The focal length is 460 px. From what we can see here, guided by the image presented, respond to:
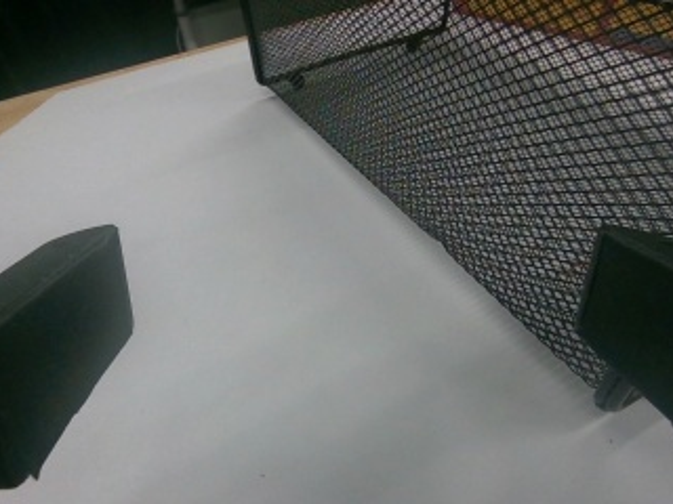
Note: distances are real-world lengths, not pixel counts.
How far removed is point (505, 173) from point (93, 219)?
23.1cm

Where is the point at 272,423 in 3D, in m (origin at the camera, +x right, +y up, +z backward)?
(-0.022, -0.059, -0.157)

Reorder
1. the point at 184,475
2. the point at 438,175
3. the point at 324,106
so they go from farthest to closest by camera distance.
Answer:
1. the point at 324,106
2. the point at 438,175
3. the point at 184,475

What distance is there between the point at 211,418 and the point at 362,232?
113 mm

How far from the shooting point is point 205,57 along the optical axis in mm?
440

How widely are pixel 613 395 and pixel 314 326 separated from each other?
0.347ft

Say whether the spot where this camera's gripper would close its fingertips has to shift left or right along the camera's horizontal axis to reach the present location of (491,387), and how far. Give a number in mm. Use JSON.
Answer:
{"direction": "right", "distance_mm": 52}

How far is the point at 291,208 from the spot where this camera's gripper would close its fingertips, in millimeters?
143

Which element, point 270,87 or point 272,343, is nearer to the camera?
point 272,343

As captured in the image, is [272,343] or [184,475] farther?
[272,343]

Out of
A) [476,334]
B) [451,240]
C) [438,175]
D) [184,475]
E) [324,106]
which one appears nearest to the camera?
[184,475]

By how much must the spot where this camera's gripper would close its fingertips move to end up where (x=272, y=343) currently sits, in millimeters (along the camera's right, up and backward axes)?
(-27, -41, -75)

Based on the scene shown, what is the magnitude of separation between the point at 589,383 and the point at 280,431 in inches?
4.23

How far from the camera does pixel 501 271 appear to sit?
0.648ft

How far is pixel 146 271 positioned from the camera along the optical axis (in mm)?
218

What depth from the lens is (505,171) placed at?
0.254 meters

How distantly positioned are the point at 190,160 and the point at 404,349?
194 millimetres

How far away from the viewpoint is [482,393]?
0.160 m

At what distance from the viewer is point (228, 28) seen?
1667mm

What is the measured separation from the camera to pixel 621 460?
14.0cm

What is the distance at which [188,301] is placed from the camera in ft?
0.664

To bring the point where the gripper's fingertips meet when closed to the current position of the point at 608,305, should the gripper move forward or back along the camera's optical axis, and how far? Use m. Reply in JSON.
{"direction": "back", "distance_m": 0.023}

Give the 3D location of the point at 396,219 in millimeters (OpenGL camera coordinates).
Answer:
(30, 17, -233)

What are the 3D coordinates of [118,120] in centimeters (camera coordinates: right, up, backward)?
(-16.8, 10.1, -34.6)

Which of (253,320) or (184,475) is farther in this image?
(253,320)

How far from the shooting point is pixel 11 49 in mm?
1186

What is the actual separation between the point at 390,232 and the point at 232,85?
23.3cm
